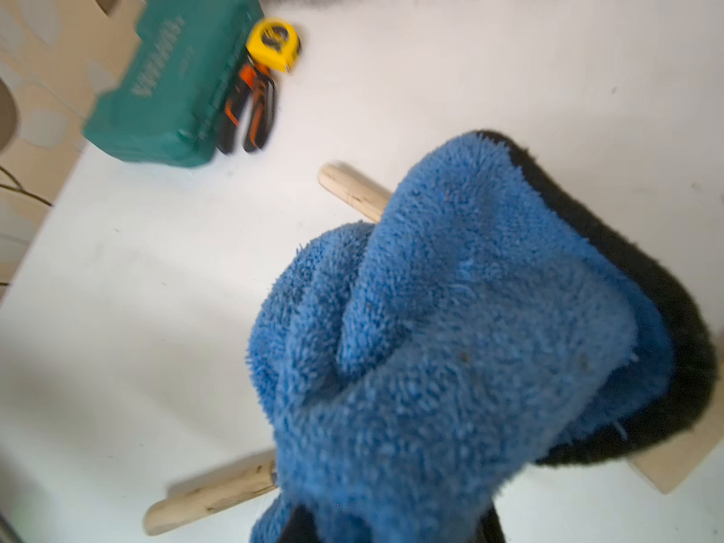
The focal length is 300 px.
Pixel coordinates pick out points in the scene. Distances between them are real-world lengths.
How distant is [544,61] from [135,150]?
0.478m

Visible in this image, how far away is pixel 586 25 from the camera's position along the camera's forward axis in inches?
11.65

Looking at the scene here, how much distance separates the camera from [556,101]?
0.283 metres

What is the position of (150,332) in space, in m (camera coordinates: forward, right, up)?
(0.344, -0.239, -0.064)

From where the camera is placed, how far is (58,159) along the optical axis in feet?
1.683

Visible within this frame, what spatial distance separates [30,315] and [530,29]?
2.292 ft

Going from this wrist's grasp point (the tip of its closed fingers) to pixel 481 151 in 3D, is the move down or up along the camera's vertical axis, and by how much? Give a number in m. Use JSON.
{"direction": "up", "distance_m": 0.086}

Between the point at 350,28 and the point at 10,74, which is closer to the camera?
the point at 350,28

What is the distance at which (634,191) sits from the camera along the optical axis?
0.800ft

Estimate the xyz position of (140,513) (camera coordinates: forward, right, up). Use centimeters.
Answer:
(29.1, -20.9, -21.4)

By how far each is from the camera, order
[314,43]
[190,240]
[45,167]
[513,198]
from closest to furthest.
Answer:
[513,198] → [190,240] → [314,43] → [45,167]

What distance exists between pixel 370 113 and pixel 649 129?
0.253m

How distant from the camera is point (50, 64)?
1.554ft

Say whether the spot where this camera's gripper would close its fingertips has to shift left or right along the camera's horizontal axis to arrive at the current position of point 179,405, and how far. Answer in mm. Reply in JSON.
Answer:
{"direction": "left", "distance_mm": 184}

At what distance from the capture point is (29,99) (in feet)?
1.524

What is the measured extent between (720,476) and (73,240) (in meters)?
0.691

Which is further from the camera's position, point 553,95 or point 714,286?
point 553,95

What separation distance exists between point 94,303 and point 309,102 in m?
0.359

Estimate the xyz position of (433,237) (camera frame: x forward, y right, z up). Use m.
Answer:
(0.089, 0.021, 0.009)

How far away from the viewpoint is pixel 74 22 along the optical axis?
482mm

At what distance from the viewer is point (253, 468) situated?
0.881 feet

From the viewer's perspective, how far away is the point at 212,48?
0.366 m

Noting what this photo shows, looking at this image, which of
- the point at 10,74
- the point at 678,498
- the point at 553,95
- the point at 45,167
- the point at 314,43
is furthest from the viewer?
the point at 45,167

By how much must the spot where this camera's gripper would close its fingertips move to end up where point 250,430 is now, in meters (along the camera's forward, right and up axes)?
(0.185, -0.102, -0.087)

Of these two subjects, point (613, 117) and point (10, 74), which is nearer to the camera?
point (613, 117)

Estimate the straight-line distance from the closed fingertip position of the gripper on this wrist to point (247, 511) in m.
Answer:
0.240

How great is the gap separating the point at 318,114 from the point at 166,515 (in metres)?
0.406
